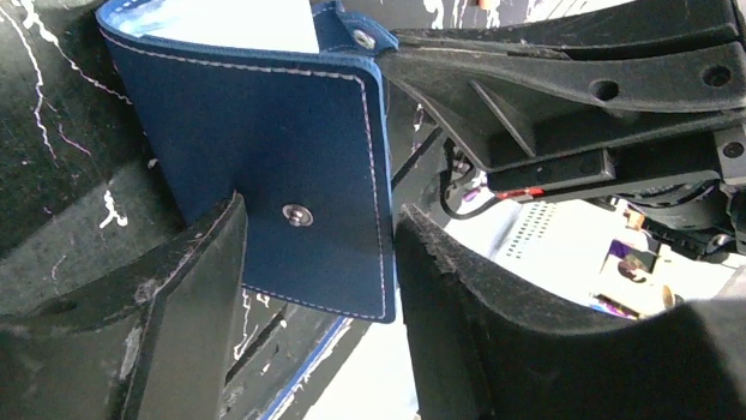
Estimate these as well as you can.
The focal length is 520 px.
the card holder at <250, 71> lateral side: Left
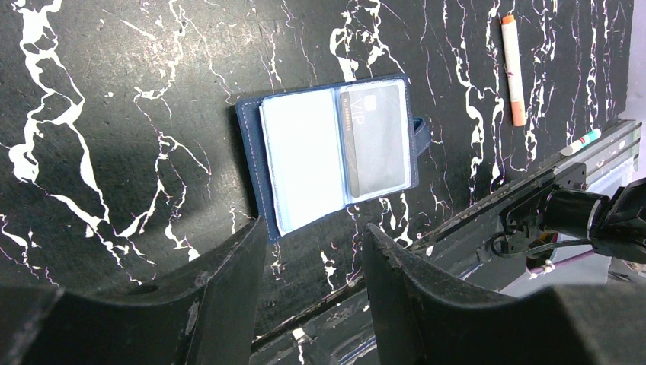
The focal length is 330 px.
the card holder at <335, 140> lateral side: Right
